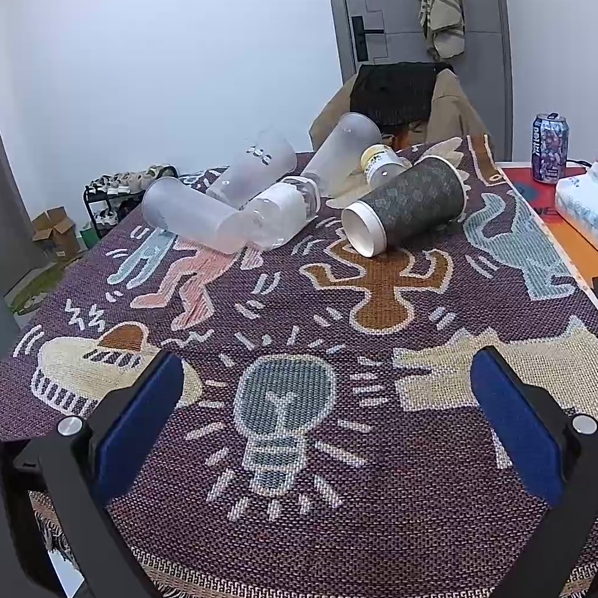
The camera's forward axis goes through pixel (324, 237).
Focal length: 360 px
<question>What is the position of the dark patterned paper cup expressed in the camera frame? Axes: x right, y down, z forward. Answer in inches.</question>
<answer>(3.5, -1.6, 15.2)</answer>
